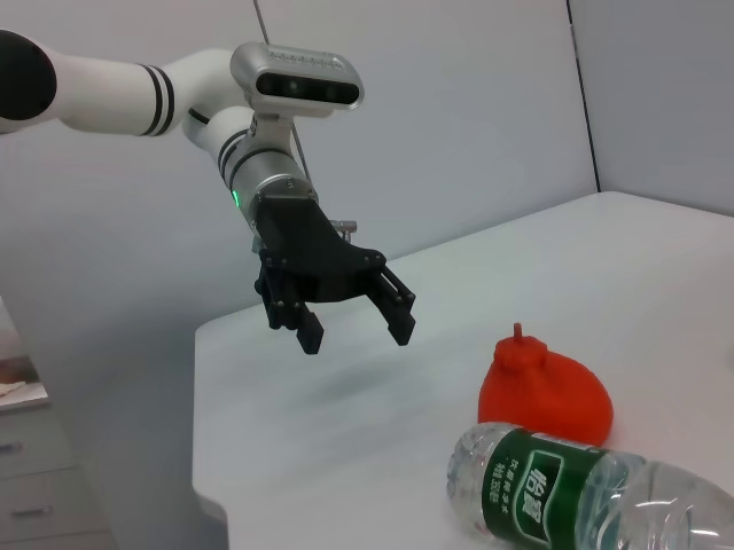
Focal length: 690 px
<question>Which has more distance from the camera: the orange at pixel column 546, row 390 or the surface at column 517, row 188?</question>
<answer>The surface at column 517, row 188.</answer>
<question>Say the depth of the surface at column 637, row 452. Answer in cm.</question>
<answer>43.6 centimeters.</answer>
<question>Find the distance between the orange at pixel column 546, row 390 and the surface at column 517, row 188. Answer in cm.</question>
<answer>58.9 centimeters.</answer>
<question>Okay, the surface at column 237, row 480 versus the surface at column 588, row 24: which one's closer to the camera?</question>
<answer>The surface at column 237, row 480.</answer>
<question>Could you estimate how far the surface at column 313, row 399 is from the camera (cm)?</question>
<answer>62.2 centimeters.</answer>
